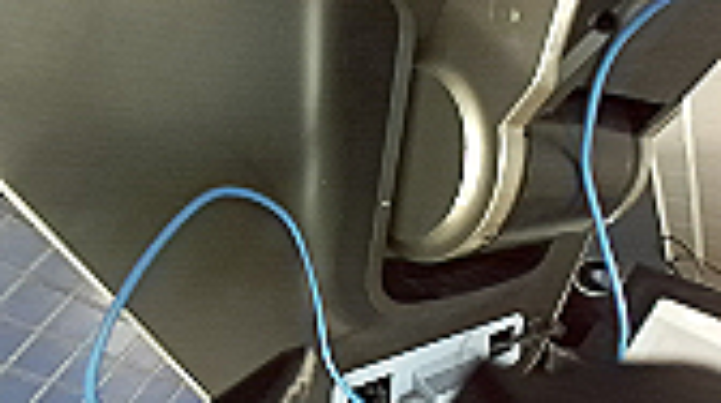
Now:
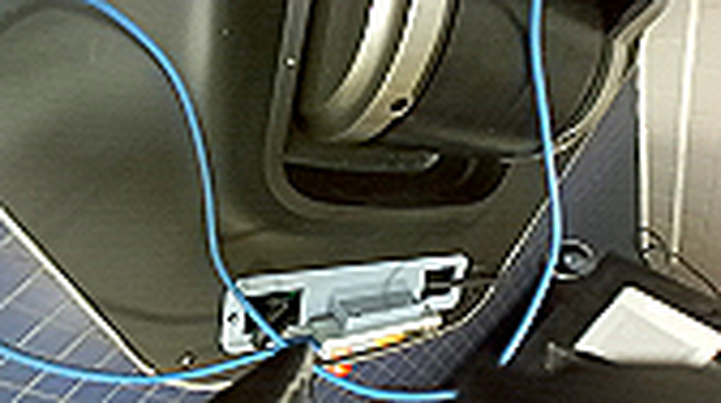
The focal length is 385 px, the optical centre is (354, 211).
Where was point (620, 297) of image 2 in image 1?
[655, 310]
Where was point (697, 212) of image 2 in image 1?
[716, 213]
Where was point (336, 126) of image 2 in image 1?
[432, 253]
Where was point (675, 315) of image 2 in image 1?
[716, 323]
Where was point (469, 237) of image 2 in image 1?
[523, 297]
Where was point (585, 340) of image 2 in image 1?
[629, 356]
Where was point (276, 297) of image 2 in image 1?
[371, 387]
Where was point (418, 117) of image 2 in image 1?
[502, 236]
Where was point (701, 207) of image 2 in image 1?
[720, 209]
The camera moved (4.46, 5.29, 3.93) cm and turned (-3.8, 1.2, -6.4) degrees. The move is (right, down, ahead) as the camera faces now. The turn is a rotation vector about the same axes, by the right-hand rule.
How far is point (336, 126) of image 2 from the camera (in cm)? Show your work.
Match in image 1: (432, 253)
Lens distortion: small
With the camera's turn undone = (432, 253) rotated by (3.8, -1.2, 6.4) degrees = (420, 235)
Shift in y = 235 − 126 = 109 px
Pixels from centre = 235 − 211 = 24 px
Depth = (focal length × move down − pixels from centre × move ahead) ÷ shift = (385 × 5.29 − 24 × 3.93) ÷ 109 = (2036.65 − 94.32) ÷ 109 = 1942.33 ÷ 109 = 17.8 cm
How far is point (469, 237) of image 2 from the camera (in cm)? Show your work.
Match in image 1: (523, 297)
Lens distortion: small
With the camera's turn undone = (523, 297) rotated by (3.8, -1.2, 6.4) degrees = (502, 287)
Shift in y = 287 − 237 = 50 px
Pixels from centre = 287 − 211 = 76 px
Depth = (focal length × move down − pixels from centre × move ahead) ÷ shift = (385 × 5.29 − 76 × 3.93) ÷ 50 = (2036.65 − 298.68) ÷ 50 = 1737.97 ÷ 50 = 34.8 cm
